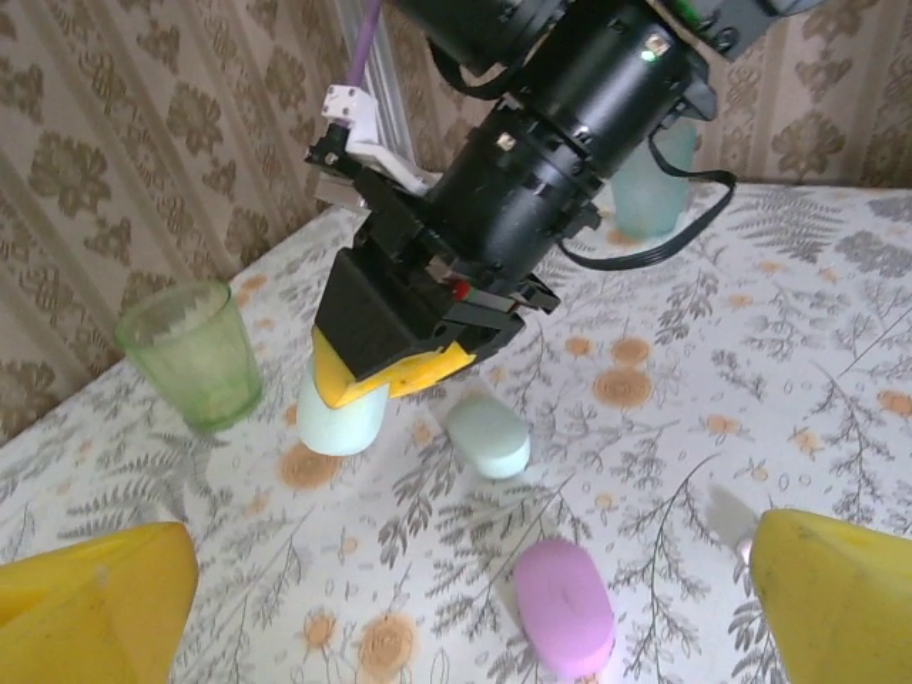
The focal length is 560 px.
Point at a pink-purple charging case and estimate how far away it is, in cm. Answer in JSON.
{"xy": [565, 606], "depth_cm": 24.7}
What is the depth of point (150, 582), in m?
0.083
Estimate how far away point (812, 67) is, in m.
0.551
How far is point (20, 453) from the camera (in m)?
0.440
